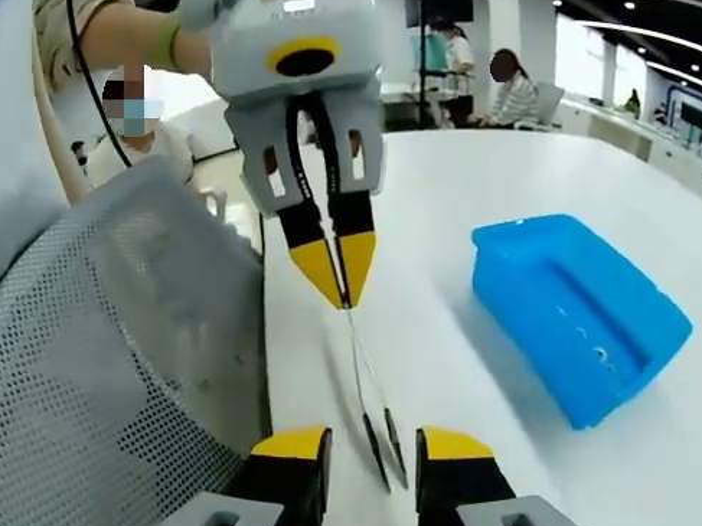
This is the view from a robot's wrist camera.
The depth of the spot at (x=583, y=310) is 20.1 centimetres.
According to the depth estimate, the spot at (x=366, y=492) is 12.7 centimetres from the camera.
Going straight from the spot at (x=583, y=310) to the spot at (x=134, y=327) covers 33.7 centimetres.
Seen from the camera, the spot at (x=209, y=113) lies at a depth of 354.1 centimetres.
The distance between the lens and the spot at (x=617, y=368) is 15.1 centimetres.
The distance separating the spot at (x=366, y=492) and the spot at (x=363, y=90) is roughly 21.5 centimetres.
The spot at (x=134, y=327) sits 15.3 centimetres from the camera.
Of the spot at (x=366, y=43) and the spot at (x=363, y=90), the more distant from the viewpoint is the spot at (x=363, y=90).
